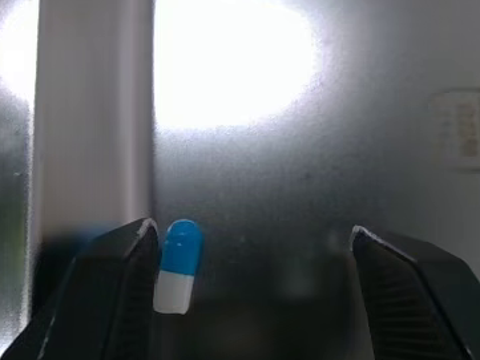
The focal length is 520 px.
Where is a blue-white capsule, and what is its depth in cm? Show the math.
Pixel: (184, 238)
Opposite edges: (171, 313), (187, 220)
Size in the image = √((187 - 171)² + (313 - 220)²) = 94 px
Physical size ≈ 2.0 cm
Depth = focal length · physical size / size in the image = 520 · 2.0 / 94 = 11.1 cm
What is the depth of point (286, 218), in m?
0.112
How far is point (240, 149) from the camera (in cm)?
11.3
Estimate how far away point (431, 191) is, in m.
0.114
